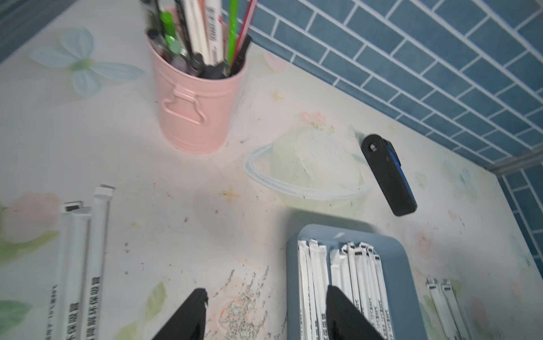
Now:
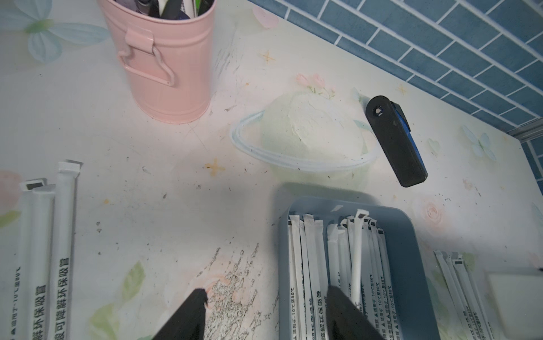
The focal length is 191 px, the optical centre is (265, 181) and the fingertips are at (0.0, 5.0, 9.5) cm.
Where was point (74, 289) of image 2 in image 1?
[103, 307]
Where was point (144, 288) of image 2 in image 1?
[165, 307]
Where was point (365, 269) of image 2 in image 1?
[364, 293]
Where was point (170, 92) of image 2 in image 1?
[199, 129]
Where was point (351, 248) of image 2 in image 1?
[351, 273]
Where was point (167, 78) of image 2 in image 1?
[200, 120]
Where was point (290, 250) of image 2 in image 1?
[299, 274]
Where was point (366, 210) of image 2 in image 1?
[364, 237]
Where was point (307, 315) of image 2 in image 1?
[313, 336]
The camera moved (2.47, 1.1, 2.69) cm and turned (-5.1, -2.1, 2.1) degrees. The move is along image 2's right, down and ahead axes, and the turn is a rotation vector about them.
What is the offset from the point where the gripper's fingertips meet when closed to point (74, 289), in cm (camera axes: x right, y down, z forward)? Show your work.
Same point in image 1: (103, 307)
Lens distortion: small
Corrected for the turn = (103, 307) rotated by (5.1, 2.1, -2.1) degrees = (127, 286)
Shift in x = 127 - 74 = 53 px
Pixels from centre = 127 - 265 = -138 px
Depth = (focal length * move right - pixels from centre * move ahead) / shift = (191 * 2.47 - (-138) * 2.69) / 53 = (471.77 - (-371.22)) / 53 = 842.99 / 53 = 15.9 cm
Right of the camera ~ -16.0 cm
Down from the camera ~ 8.4 cm
From the fingertips = (right, down, depth) - fingertips = (-16.0, 8.4, 15.9) - (0.0, 5.0, 9.5) = (-16.0, 3.4, 6.4) cm
Between the fingers? no
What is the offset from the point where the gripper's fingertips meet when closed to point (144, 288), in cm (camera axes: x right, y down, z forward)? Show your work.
Same point in image 1: (165, 307)
Lens distortion: small
Corrected for the turn = (165, 307) rotated by (5.1, 2.1, -2.1) degrees = (183, 285)
Shift in x = 183 - 144 = 39 px
Pixels from centre = 183 - 265 = -82 px
Depth = (focal length * move right - pixels from centre * move ahead) / shift = (191 * 2.47 - (-82) * 2.69) / 39 = (471.77 - (-220.58)) / 39 = 692.35 / 39 = 17.8 cm
Right of the camera ~ -11.3 cm
Down from the camera ~ 9.3 cm
From the fingertips = (right, down, depth) - fingertips = (-11.3, 9.3, 17.8) - (0.0, 5.0, 9.5) = (-11.3, 4.3, 8.3) cm
Between the fingers? no
